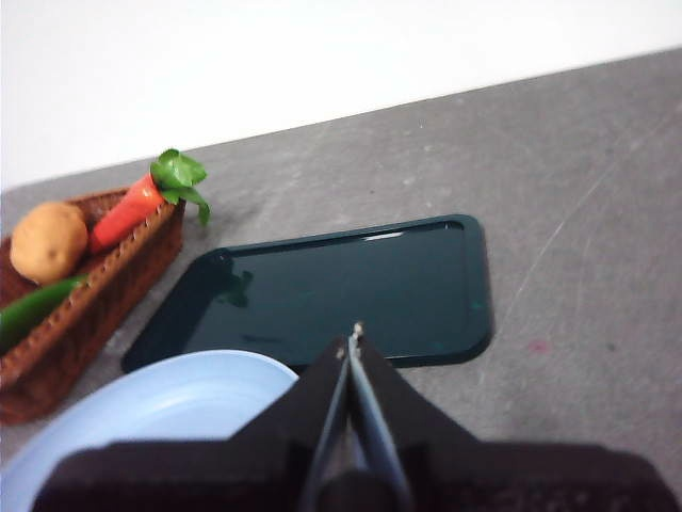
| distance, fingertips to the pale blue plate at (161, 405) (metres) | 0.234 |
